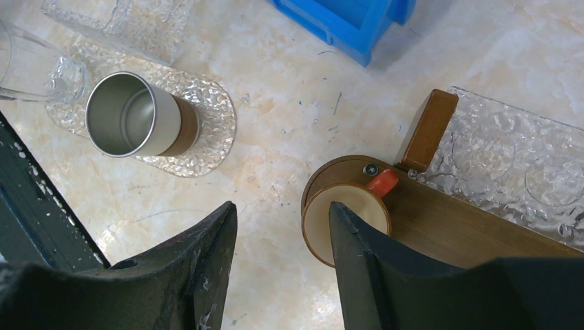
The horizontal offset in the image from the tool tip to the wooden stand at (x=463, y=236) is 14.8 centimetres to the right.
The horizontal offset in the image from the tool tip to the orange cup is 5.5 centimetres to the right.
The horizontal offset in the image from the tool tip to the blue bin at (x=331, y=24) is 3.8 centimetres to the right.
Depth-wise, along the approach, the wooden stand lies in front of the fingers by 3.5 centimetres.
